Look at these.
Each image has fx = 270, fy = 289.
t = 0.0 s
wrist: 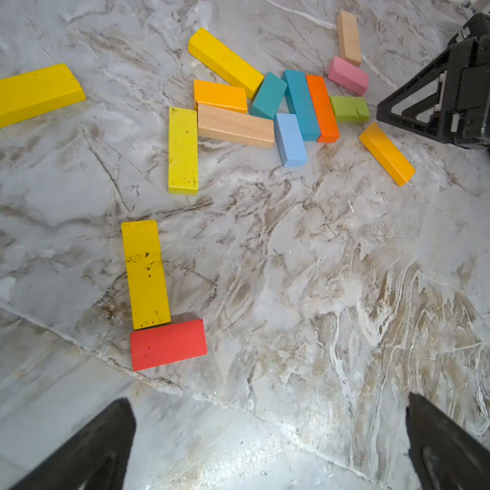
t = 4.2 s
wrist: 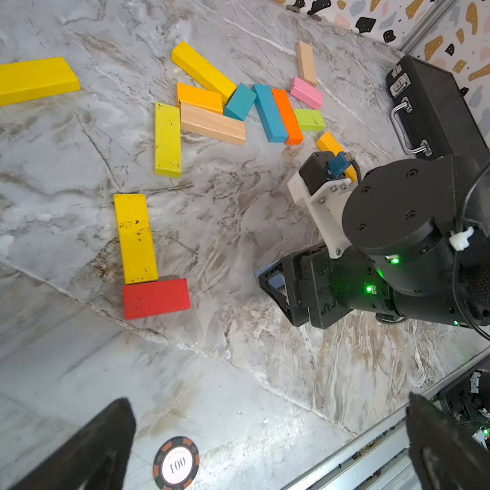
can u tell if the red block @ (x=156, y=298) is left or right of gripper left
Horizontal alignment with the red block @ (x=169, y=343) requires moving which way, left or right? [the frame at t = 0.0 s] left
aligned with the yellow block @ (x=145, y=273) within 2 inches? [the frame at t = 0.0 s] no
